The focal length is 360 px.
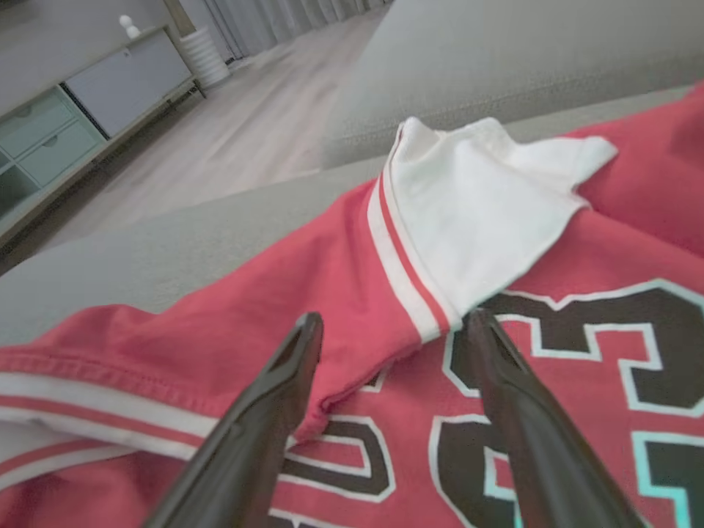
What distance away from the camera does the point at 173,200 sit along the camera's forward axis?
4.963ft

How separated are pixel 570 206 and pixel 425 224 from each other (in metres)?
0.060

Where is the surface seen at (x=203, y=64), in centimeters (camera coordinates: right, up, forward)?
(-106.2, 143.7, 282.0)

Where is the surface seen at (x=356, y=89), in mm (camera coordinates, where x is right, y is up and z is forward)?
(7, 231, 502)

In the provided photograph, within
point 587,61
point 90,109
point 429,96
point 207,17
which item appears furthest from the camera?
point 207,17

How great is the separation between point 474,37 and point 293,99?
5.362 feet

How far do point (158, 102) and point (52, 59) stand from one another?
55.7cm

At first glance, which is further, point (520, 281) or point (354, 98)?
point (354, 98)

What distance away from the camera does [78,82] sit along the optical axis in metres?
1.943

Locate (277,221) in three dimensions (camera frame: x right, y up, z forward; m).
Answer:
(-0.052, 0.029, 0.267)

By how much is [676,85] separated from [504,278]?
0.356 metres

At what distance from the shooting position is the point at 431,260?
5.93 inches

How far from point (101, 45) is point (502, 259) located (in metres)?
3.143

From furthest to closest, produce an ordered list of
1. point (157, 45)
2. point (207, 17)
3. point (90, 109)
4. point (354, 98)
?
point (207, 17) > point (157, 45) > point (90, 109) > point (354, 98)

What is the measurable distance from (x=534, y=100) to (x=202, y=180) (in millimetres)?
1437

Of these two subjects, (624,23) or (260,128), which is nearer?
(624,23)

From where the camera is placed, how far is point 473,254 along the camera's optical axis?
0.145 m

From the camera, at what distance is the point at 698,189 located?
11.4 cm

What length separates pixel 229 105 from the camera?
2.320 meters

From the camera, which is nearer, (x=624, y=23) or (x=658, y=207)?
(x=658, y=207)

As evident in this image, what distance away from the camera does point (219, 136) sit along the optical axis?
1929 mm

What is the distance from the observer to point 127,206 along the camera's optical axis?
1683 millimetres

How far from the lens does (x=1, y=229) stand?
5.352 feet
